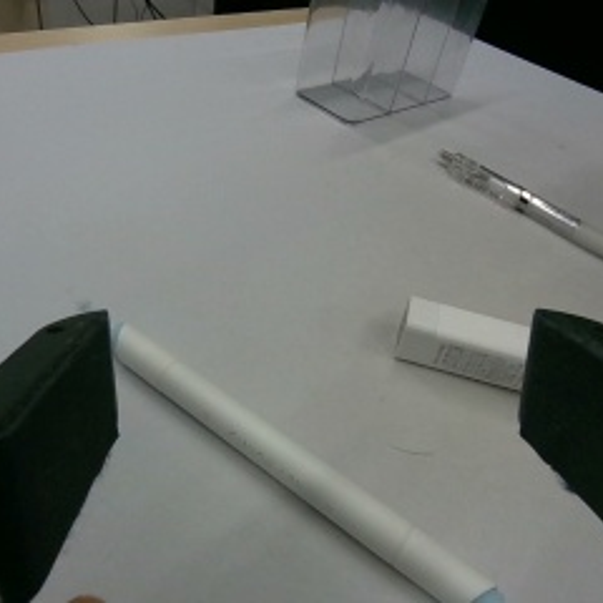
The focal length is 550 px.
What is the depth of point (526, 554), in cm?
16.4
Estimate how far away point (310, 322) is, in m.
0.225
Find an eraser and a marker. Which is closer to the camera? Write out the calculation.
Eraser: at (463, 342), depth ≈ 20.1 cm
Marker: at (297, 473), depth ≈ 16.3 cm
Comparison: 16.3 < 20.1
Answer: marker
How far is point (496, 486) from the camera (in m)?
0.180
